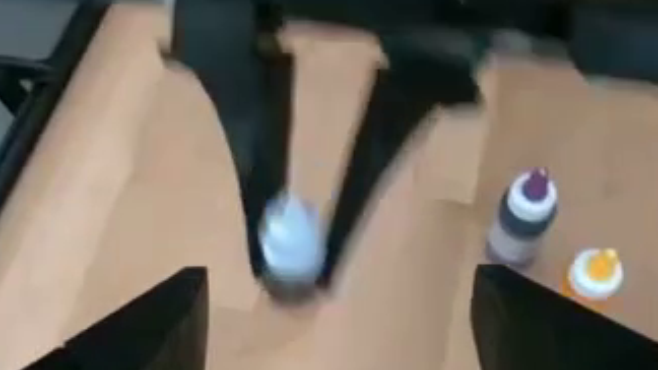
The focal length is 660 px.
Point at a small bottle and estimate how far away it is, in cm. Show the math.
Position in the image: (529, 206)
Edge pixels: (500, 206), (546, 229)
Apparent size = sqrt((546 - 500)^2 + (229 - 206)^2) = 51 px
Actual size ≈ 3.1 cm
Distance = focal length * actual size / apparent size = 660 * 3.1 / 51 = 40.1 cm
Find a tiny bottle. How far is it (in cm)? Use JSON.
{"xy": [596, 275], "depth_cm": 36.7}
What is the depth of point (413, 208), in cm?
51.2
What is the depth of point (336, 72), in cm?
58.6
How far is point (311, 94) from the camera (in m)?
0.578
